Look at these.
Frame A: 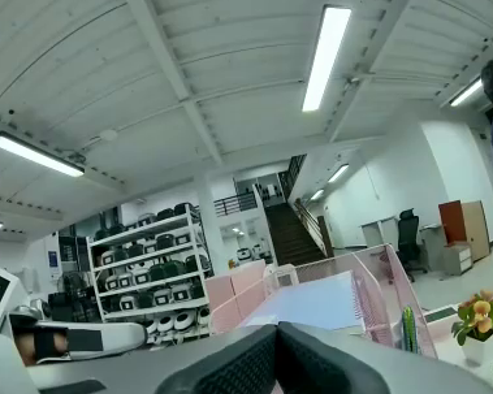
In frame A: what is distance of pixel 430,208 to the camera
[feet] Roughly 7.9 ft.
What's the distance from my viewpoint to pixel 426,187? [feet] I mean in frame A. Roughly 8.1 ft from the viewpoint.
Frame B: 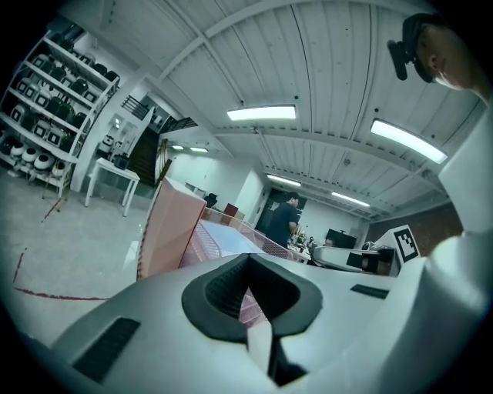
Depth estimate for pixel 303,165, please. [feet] It's 10.3 ft away.
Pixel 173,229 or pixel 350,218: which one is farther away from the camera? Probably pixel 350,218.
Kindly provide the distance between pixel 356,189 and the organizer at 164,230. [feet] 14.1 ft or so.
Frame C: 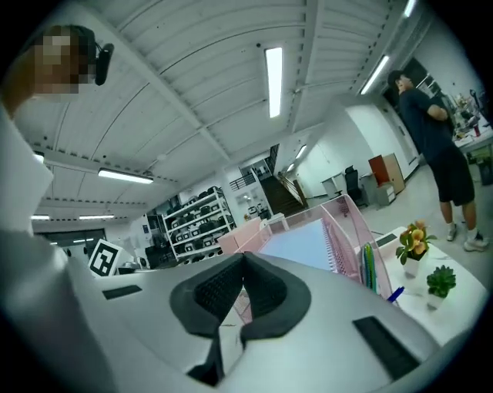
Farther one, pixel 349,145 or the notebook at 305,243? The farther one is pixel 349,145.
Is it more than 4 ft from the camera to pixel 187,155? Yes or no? Yes
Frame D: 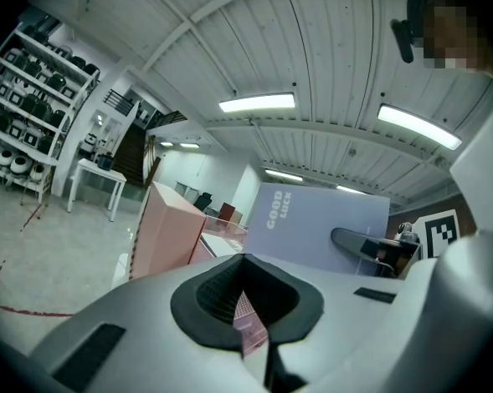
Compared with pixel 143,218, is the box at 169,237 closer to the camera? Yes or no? Yes
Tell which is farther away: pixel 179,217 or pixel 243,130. My answer is pixel 243,130.
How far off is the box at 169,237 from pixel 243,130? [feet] I'd say 10.8 ft.
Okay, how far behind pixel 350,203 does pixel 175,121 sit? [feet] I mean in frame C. Depth difference is 4.2 ft.
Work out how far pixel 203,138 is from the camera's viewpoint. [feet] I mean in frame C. The depth is 7.5 ft.
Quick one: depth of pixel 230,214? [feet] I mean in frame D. It's roughly 11.5 ft from the lens.
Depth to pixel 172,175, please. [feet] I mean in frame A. About 11.7 ft from the camera.
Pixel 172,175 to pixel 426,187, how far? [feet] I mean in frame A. It's about 14.5 ft.
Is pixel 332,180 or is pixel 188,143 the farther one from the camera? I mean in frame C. Pixel 332,180 lies farther out.
